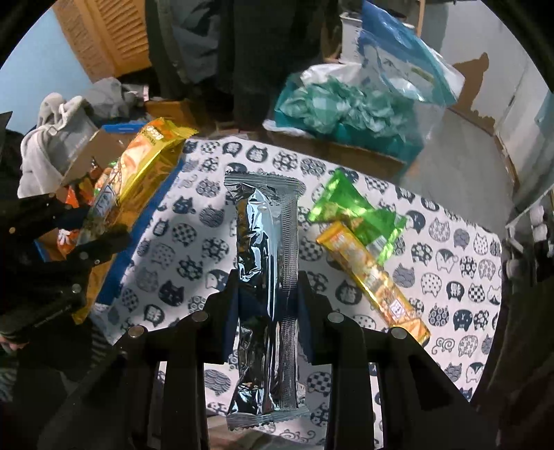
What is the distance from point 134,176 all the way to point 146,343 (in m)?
0.113

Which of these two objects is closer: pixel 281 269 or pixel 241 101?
pixel 281 269

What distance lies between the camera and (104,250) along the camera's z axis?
4.97 inches

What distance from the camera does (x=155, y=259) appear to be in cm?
29.8

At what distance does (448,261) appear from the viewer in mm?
250

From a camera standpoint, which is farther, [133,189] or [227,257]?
[227,257]

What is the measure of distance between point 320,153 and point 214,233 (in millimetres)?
319

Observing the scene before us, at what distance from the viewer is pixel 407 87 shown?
0.835ft

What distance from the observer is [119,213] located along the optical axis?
13.1 cm

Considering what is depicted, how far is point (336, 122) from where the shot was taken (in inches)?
14.00

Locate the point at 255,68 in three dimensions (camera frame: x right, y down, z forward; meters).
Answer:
(-0.027, -0.322, 0.357)

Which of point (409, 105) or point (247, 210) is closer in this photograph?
point (247, 210)

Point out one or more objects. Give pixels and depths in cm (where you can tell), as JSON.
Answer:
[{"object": "worktop", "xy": [450, 277]}, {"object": "silver packet", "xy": [266, 242], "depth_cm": 9.9}]

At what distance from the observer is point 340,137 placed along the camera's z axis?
42.3 cm

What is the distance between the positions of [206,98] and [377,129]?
1.890 feet

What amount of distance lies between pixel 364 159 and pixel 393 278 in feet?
0.977

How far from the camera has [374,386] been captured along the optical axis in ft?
0.605

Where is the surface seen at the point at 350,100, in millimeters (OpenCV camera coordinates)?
(166, -250, 357)
